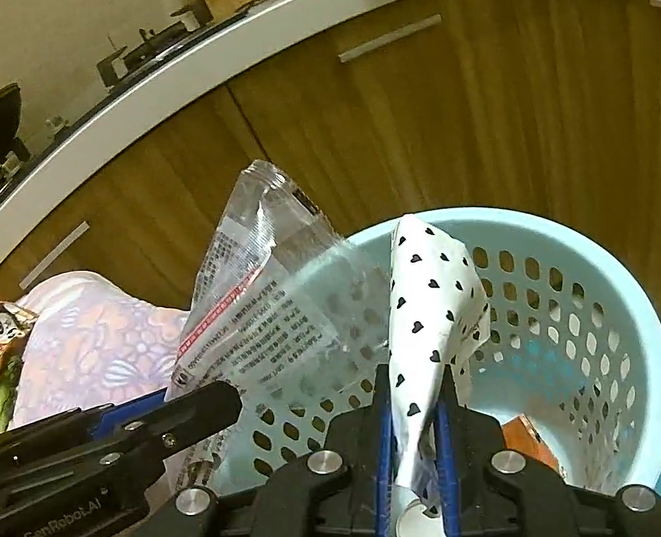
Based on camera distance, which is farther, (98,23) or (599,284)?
(98,23)

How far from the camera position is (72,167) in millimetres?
413

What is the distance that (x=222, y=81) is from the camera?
17.05 inches

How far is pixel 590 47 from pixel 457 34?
19.2 cm

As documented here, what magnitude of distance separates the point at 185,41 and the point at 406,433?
66.8cm

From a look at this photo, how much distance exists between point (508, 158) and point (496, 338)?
38.2 cm

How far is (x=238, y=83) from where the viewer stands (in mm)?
441

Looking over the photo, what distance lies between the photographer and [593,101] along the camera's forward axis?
50.9 cm

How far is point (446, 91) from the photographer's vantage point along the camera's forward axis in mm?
523

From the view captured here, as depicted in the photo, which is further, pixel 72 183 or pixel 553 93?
pixel 553 93

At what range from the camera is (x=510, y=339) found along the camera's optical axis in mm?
337

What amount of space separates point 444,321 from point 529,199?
0.663m

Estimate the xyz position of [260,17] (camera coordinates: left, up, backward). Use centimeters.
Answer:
(8.7, 26.7, -39.8)

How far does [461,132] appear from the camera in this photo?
1.857ft

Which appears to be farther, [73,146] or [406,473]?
[73,146]

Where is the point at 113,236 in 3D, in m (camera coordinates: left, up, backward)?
(0.276, 0.040, -0.485)

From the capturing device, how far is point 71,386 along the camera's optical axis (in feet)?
0.874

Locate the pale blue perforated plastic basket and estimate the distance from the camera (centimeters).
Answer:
(588,313), 23.2 centimeters
